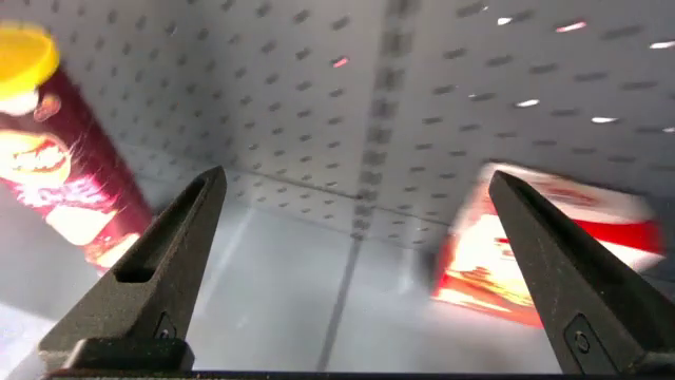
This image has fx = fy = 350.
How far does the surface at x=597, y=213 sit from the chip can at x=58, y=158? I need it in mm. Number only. 372
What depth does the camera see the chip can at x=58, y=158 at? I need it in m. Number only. 0.210
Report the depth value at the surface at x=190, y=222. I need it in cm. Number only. 9.8
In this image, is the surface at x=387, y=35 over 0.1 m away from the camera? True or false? True.
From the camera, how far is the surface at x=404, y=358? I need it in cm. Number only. 30.7
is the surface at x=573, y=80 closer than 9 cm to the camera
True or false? False.
